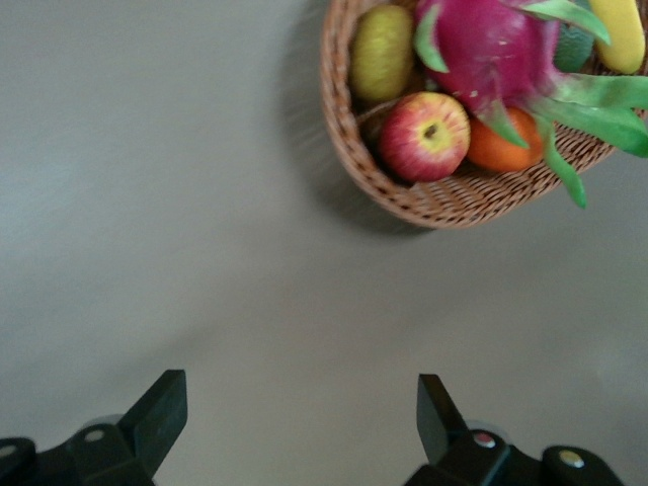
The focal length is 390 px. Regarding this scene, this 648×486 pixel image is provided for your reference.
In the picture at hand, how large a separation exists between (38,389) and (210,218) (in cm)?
20.9

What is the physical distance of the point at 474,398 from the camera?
47.0 centimetres

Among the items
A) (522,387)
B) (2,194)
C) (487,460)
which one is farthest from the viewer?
(522,387)

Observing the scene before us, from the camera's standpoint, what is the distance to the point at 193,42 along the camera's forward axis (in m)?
0.306

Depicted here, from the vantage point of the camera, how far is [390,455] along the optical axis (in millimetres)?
457

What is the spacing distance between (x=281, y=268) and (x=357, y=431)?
21.2cm

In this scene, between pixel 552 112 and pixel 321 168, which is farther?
pixel 321 168

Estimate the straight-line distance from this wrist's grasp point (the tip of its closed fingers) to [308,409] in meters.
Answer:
0.271

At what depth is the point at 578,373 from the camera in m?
0.507

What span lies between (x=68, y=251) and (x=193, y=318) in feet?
0.379

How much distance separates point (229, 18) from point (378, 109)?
13.8cm

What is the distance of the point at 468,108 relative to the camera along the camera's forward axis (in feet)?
1.015

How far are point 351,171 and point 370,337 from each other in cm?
19.1

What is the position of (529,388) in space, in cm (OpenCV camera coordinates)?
(25.4, 17.8, 49.0)

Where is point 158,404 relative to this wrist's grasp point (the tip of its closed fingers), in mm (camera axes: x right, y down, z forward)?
(-44, -12, -40)

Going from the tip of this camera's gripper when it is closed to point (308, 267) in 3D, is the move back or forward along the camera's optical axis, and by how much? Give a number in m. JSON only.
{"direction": "forward", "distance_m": 0.211}

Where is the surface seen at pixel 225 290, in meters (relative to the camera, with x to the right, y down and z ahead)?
(-0.093, 0.039, 0.359)

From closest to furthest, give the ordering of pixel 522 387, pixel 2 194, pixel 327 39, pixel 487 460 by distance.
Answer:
pixel 487 460, pixel 327 39, pixel 2 194, pixel 522 387

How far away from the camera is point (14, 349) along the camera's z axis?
0.324 metres

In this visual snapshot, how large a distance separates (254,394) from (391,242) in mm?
204

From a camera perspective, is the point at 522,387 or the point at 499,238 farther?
the point at 522,387

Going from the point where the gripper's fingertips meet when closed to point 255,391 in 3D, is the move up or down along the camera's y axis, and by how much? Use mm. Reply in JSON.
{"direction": "down", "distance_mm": 82}

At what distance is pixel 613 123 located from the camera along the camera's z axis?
28.2 centimetres

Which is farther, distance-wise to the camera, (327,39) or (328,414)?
(328,414)

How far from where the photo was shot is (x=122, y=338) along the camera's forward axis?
1.131 ft

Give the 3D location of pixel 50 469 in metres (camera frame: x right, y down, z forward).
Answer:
(-0.070, 0.056, 0.098)

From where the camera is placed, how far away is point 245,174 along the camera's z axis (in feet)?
1.115
